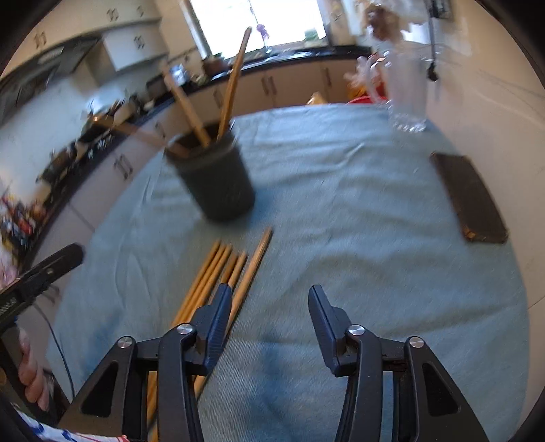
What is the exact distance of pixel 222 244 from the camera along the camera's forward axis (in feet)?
0.753

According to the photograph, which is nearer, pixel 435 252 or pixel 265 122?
pixel 435 252

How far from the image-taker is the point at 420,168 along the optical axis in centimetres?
22.5

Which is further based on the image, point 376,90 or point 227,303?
point 376,90

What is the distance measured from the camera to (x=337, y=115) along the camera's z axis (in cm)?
37.2

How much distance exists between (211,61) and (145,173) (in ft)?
5.068

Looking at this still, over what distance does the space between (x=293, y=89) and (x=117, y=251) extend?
4.456ft

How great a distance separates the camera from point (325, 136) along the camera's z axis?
32.2cm

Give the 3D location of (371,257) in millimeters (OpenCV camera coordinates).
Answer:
(93, 21, 173)

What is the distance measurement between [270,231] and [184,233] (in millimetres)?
118

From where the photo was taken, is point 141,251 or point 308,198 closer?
point 308,198

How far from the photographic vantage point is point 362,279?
0.537ft

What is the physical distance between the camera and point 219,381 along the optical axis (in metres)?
0.137

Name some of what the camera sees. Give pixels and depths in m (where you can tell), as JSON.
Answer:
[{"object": "loose chopsticks", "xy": [228, 270], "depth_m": 0.202}, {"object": "glass mug", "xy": [407, 91]}]

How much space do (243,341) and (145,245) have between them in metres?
0.205

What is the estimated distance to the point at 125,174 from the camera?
0.954m

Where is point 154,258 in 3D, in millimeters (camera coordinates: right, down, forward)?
(-150, 31, 245)

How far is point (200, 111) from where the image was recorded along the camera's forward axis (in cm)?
134.7
